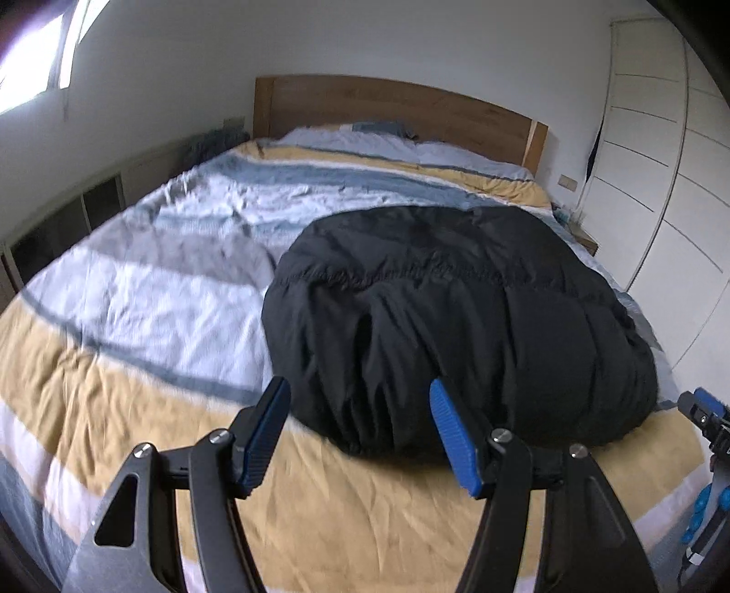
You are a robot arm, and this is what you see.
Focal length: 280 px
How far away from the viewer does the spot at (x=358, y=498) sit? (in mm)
210
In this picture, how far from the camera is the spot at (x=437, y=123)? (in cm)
136.9
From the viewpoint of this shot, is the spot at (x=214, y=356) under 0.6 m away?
Yes
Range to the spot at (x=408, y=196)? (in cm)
89.1
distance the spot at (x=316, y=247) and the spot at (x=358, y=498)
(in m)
0.277
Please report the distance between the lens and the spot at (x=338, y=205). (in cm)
74.9
